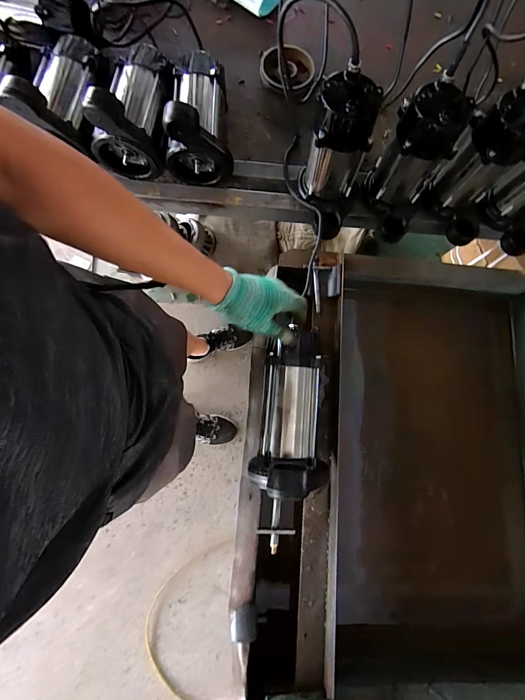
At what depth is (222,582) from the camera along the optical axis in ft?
4.262

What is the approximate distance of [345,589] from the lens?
2.252 feet

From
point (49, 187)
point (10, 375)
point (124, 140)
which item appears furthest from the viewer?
point (124, 140)

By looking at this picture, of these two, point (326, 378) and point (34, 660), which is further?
point (34, 660)

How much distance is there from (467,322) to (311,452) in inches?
19.29

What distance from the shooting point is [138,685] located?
1265 mm

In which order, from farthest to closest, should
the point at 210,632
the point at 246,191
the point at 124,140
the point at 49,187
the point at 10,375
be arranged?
1. the point at 210,632
2. the point at 246,191
3. the point at 124,140
4. the point at 49,187
5. the point at 10,375

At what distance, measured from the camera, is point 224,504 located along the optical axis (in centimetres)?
131.1

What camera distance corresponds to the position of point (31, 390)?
0.249 meters

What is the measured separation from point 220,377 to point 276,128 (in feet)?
3.096

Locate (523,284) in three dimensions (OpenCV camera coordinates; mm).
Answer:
(549, -140, 600)

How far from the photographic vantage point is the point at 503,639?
0.609 metres

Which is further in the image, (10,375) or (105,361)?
(105,361)

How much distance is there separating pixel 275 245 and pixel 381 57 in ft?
2.440

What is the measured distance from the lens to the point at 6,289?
22.8cm

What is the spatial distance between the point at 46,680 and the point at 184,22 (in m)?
1.939

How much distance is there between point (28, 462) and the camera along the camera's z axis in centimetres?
26.0

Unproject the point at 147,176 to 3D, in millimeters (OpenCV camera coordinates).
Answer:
(-219, -347, 633)

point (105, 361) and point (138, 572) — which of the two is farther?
point (138, 572)

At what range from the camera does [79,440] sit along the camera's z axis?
1.006 ft

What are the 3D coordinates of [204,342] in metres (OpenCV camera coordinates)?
(-0.203, -0.044, 1.264)

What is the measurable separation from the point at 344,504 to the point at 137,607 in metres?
1.019

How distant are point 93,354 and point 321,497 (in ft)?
1.431
